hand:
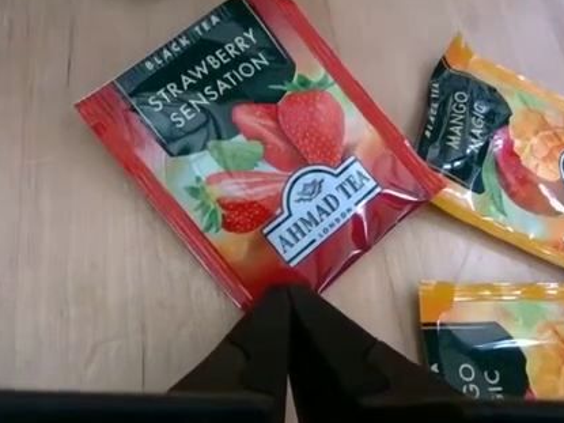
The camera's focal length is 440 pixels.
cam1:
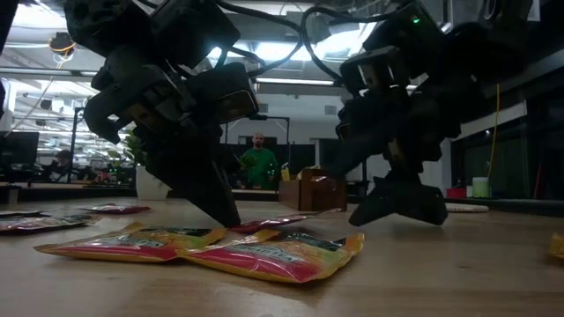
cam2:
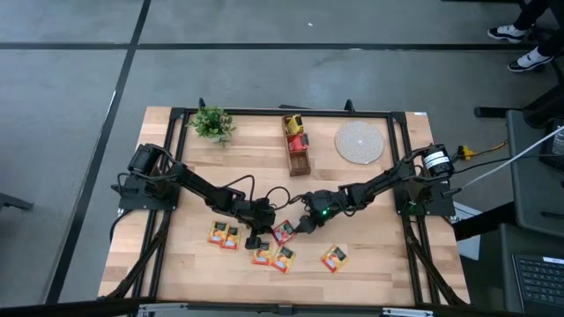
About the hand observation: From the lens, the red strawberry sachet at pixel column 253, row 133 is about eleven centimetres away.
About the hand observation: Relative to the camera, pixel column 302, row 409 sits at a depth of eight centimetres.
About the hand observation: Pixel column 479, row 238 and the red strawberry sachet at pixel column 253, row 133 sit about seven centimetres from each other.
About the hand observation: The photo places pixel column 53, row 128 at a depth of ten centimetres.
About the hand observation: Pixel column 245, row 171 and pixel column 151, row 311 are four centimetres apart.
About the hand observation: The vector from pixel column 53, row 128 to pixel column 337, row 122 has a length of seven centimetres.
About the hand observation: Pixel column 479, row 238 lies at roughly thirteen centimetres from the camera.
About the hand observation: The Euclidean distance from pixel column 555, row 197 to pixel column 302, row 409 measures ten centimetres.
